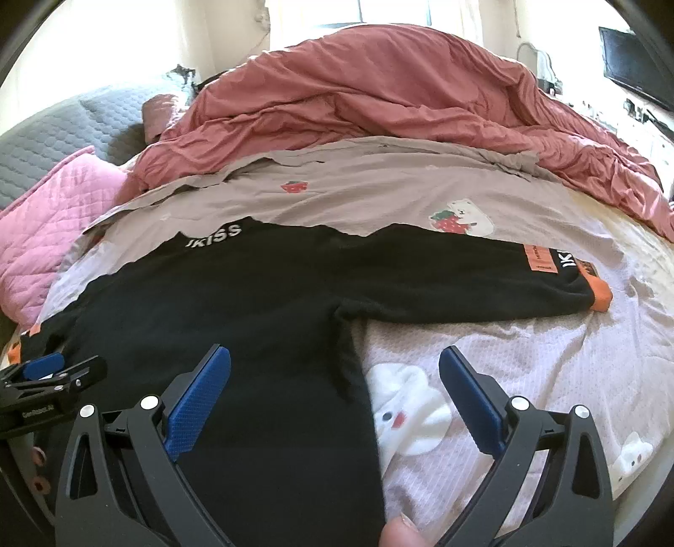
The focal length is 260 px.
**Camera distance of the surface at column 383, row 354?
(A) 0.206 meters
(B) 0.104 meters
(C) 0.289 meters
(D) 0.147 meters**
A

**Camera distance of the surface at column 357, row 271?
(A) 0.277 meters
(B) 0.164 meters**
A

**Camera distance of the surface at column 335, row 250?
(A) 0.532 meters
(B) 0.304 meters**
B

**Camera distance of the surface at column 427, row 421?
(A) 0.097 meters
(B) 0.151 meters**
B

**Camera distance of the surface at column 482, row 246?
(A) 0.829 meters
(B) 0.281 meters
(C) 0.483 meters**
B

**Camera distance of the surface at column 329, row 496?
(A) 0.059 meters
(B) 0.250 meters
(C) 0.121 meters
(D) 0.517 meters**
C

